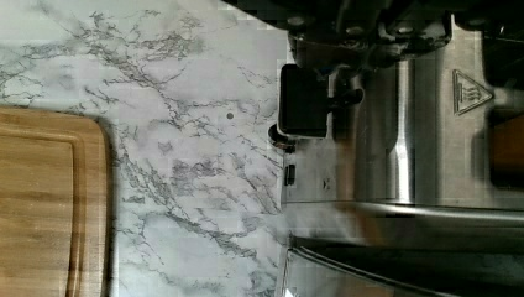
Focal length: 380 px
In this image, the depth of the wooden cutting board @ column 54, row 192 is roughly 12 in.
